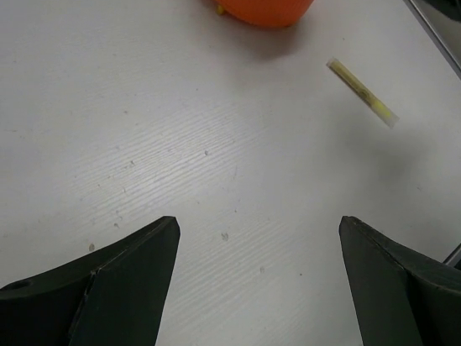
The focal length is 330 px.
fingertips nearer the round bright-orange plastic holder @ [265, 3] or the pale yellow marker @ [334, 65] - The round bright-orange plastic holder.
